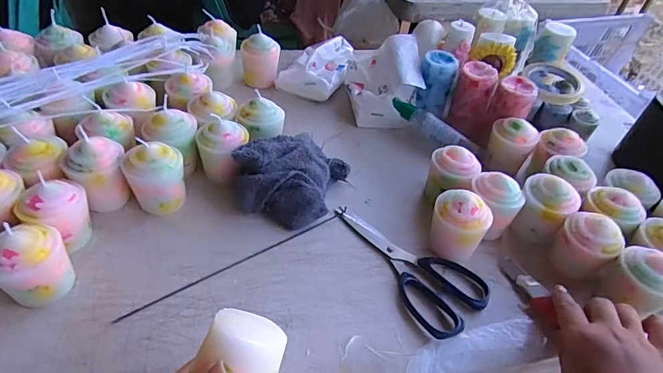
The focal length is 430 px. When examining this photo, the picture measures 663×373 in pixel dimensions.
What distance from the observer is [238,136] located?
1.596 ft

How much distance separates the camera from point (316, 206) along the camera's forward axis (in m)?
0.47

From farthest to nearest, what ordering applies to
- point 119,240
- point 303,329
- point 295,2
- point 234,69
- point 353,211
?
point 295,2
point 234,69
point 353,211
point 119,240
point 303,329

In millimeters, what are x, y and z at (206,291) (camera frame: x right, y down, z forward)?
(-117, 99, 402)

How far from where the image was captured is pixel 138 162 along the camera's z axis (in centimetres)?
42.5

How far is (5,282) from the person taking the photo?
0.34 metres

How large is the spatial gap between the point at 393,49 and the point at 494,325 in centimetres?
40.0

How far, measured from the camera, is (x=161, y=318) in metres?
0.38

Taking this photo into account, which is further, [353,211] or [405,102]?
[405,102]

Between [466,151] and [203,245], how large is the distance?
12.16 inches

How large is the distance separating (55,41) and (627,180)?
0.74 metres

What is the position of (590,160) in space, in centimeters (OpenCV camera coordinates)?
(39.8, -4.1, 66.0)

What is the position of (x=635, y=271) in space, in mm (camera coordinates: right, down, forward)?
(279, 78, 393)

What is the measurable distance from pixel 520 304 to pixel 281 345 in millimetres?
271

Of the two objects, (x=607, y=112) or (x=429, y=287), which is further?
(x=607, y=112)

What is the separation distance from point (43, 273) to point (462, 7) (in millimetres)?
977

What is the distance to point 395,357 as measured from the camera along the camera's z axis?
0.38 metres

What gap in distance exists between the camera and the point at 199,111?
507mm

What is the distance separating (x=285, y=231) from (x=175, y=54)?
0.965ft

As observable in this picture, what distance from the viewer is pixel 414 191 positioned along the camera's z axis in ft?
1.77

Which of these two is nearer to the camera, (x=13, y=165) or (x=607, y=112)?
(x=13, y=165)

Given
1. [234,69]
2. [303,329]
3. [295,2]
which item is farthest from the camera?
[295,2]

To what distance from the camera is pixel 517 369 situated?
390 mm
